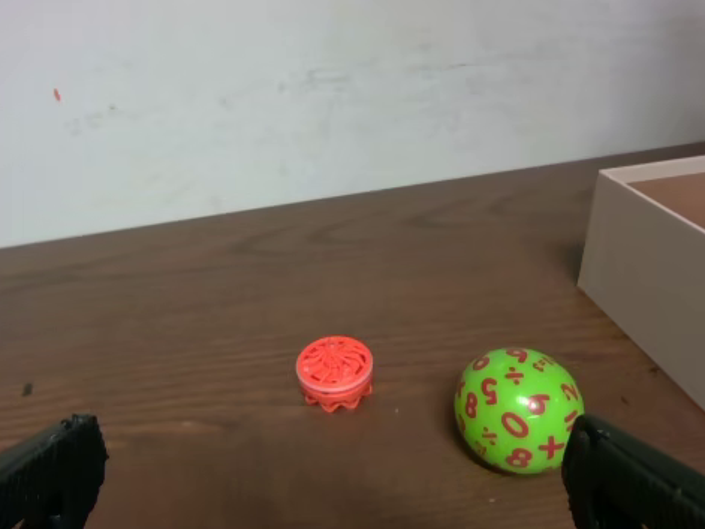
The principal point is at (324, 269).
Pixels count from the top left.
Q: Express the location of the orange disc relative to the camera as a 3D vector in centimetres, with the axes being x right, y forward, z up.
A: (0.5, 32.1, -6.3)
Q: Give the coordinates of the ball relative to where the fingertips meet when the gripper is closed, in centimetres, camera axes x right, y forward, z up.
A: (9.5, 13.9, -3.1)
